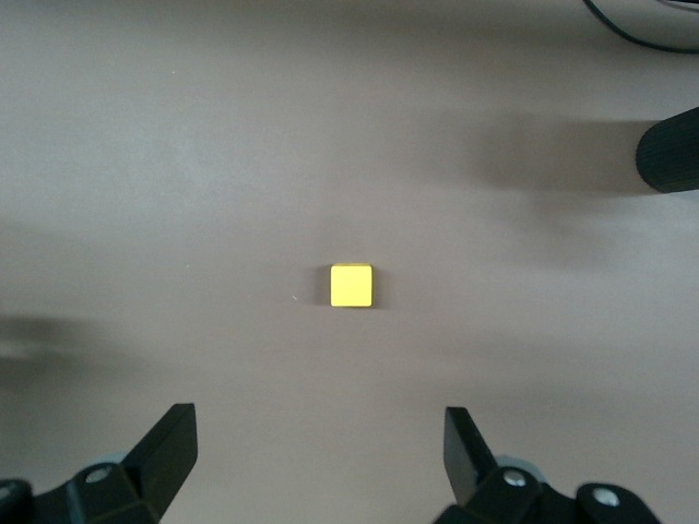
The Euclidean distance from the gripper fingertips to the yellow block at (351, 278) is 357 mm.
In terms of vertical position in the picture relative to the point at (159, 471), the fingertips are further up.
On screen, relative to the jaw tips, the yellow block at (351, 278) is higher.
